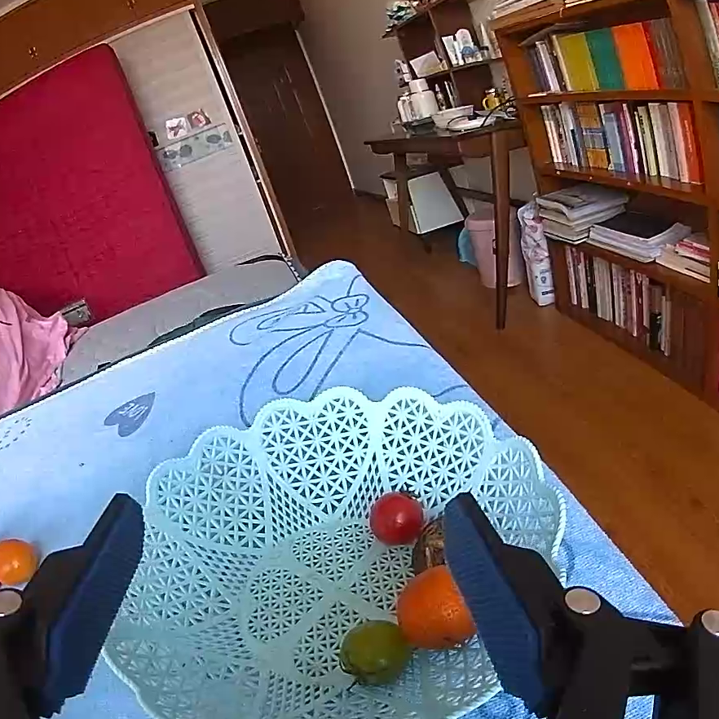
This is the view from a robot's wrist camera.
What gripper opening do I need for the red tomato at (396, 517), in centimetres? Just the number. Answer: 2.9
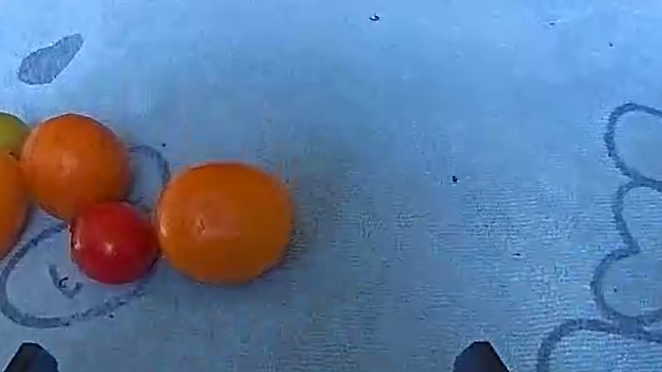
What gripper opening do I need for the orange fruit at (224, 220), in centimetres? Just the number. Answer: 4.0
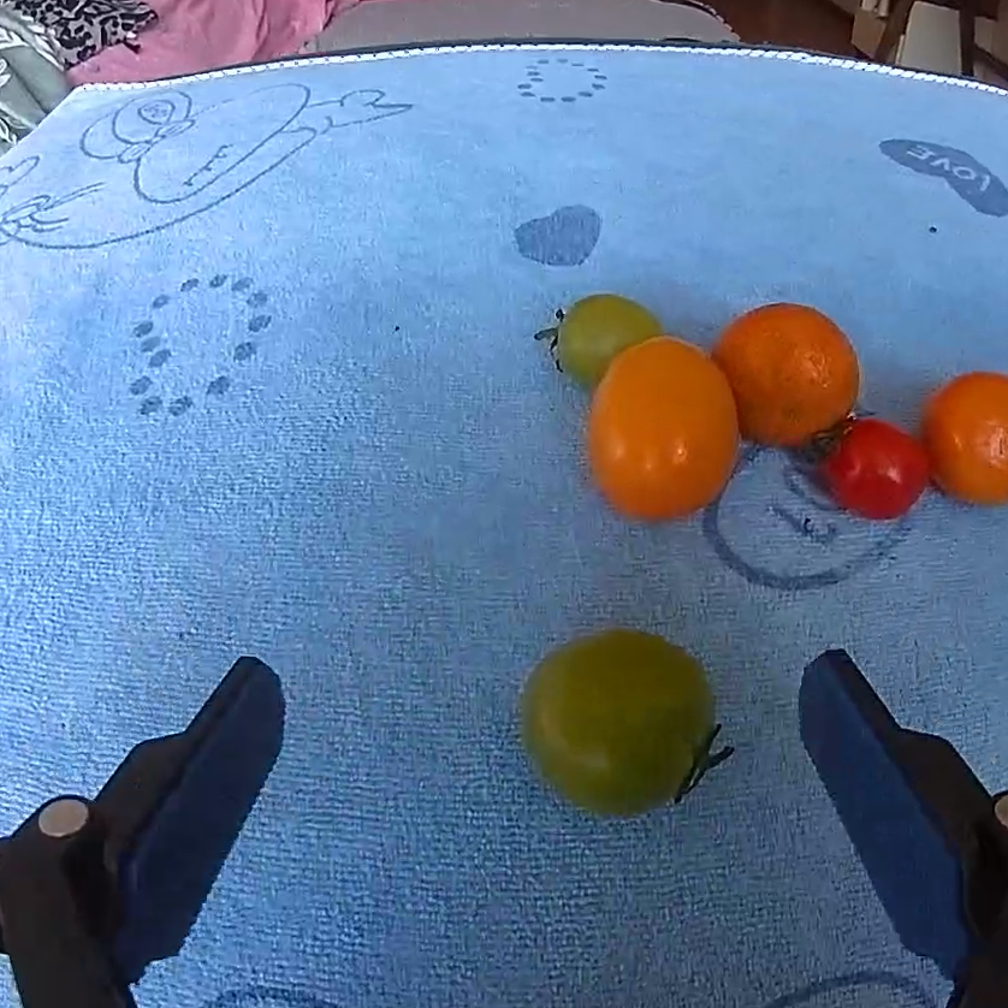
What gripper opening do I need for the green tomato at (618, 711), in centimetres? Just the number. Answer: 3.4
